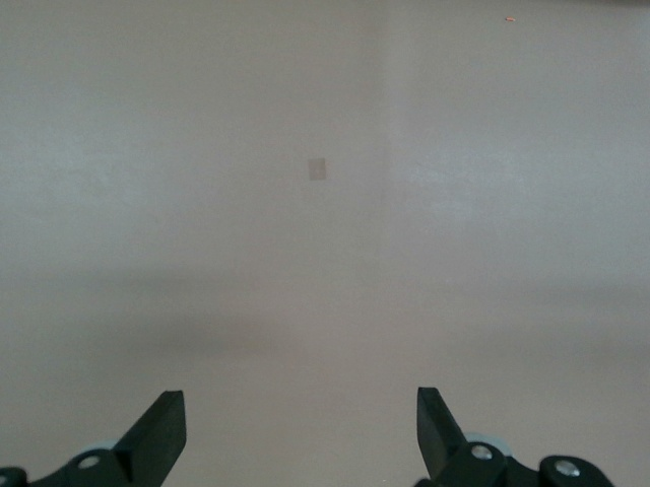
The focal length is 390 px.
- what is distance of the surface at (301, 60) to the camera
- about 53.3cm
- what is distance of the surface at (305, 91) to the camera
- about 53.7cm
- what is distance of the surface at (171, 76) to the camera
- about 53.1cm
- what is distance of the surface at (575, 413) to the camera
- about 58.9cm
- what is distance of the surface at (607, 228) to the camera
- about 56.6cm
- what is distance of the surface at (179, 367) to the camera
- about 56.7cm
